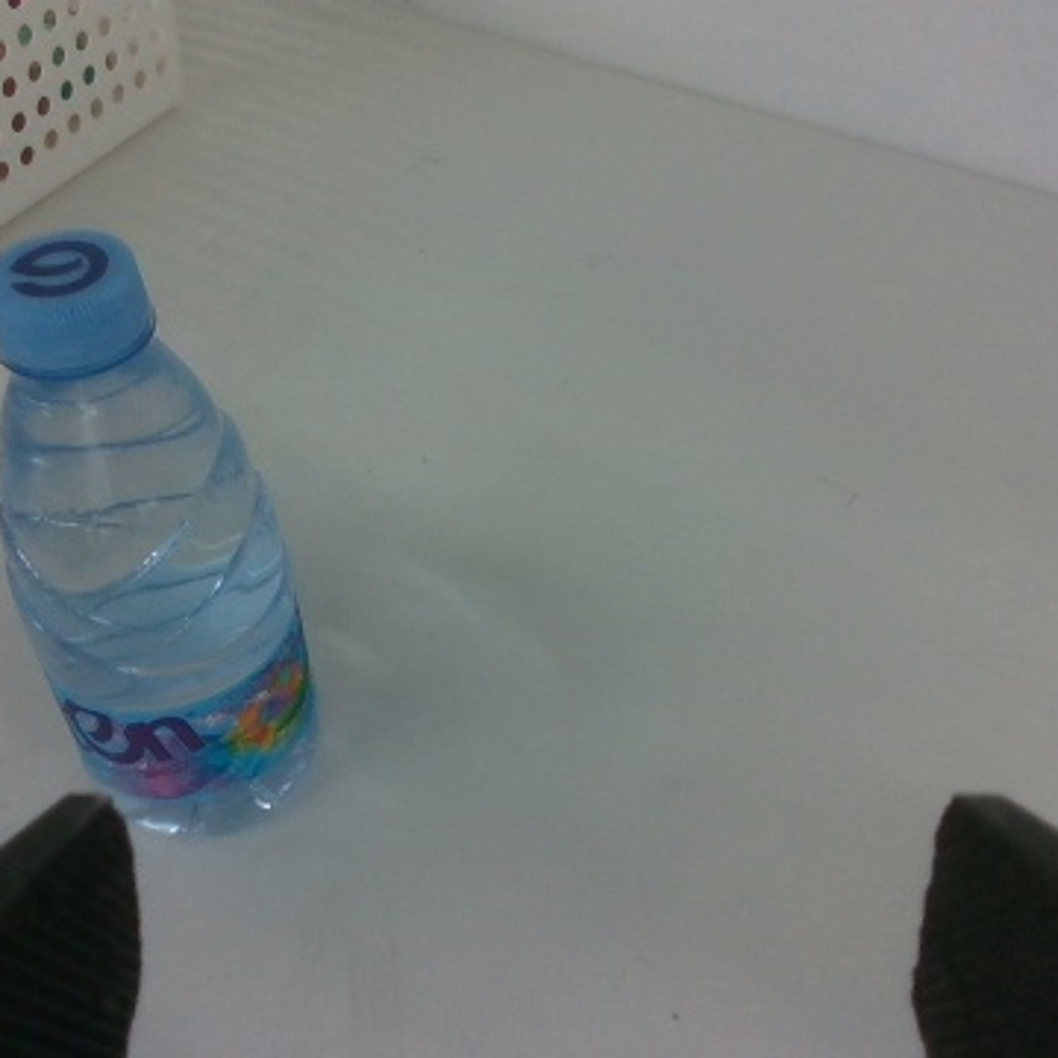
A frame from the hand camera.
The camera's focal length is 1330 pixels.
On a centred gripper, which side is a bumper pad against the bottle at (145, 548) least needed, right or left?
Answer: right
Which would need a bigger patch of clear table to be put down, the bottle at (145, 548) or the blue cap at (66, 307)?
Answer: the bottle
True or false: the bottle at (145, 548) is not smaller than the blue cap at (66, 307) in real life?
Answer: true
